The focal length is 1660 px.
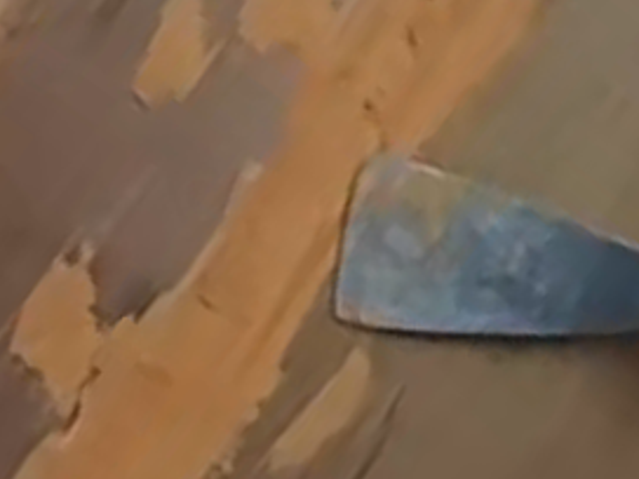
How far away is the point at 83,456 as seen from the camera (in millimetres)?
446

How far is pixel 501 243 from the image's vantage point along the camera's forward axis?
1.465 ft

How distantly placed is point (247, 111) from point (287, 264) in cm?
4.5

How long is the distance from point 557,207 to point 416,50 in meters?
0.060

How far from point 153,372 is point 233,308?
0.028 meters

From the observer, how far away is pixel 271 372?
0.448 metres

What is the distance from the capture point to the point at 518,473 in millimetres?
442

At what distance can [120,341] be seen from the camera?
17.73 inches

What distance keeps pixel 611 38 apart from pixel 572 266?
0.065m

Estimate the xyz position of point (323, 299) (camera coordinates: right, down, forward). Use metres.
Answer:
(0.001, 0.016, 0.451)

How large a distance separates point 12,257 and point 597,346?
0.533 feet

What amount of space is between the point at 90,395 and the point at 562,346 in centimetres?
12.8

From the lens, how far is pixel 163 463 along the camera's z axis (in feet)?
1.456

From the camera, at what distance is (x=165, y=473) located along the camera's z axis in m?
0.443

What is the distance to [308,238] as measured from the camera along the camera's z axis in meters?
0.455

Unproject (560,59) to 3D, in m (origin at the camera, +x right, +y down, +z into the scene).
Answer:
(0.066, -0.049, 0.457)

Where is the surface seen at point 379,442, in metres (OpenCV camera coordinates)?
(0.016, 0.055, 0.446)

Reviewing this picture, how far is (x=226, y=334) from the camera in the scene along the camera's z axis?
450 mm
